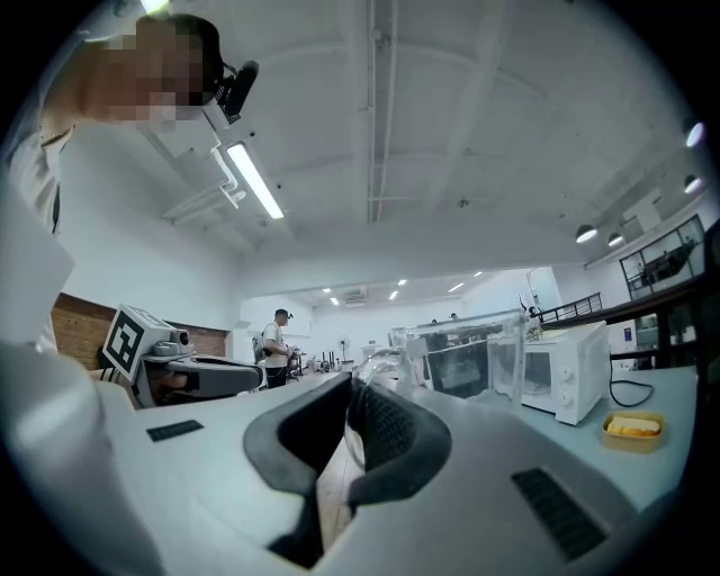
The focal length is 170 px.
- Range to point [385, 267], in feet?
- 10.6ft.
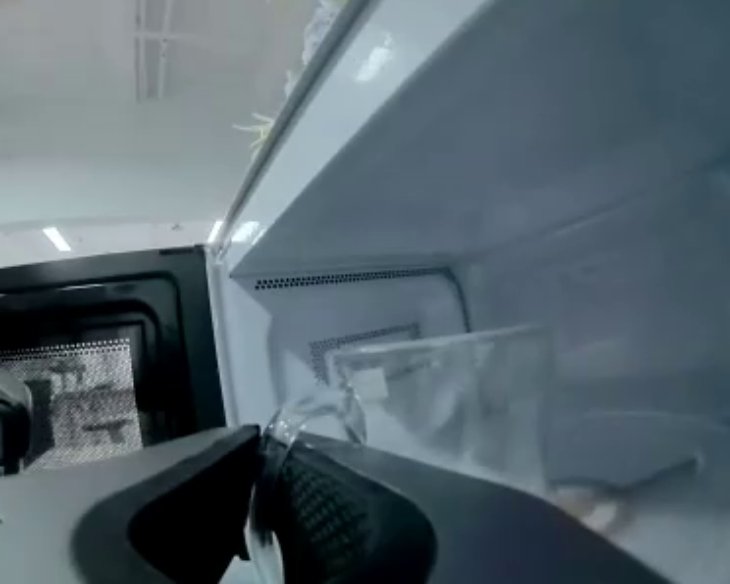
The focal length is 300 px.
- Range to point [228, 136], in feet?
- 8.3ft.
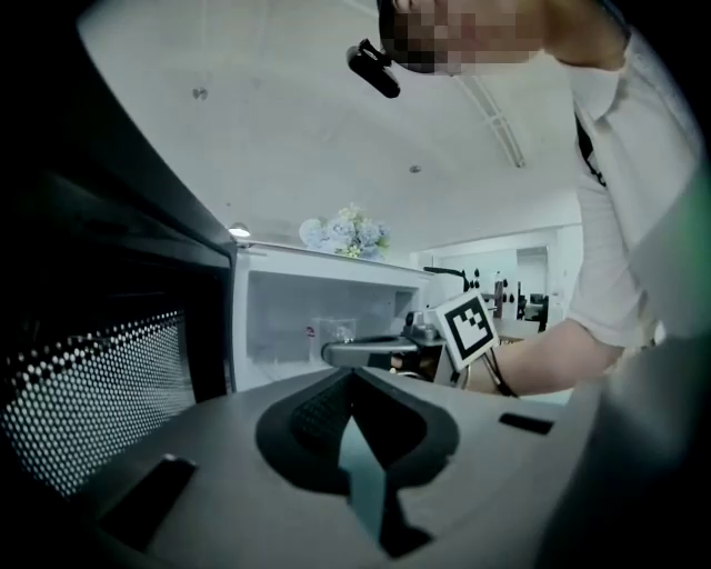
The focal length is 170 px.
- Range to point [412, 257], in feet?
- 16.7ft.
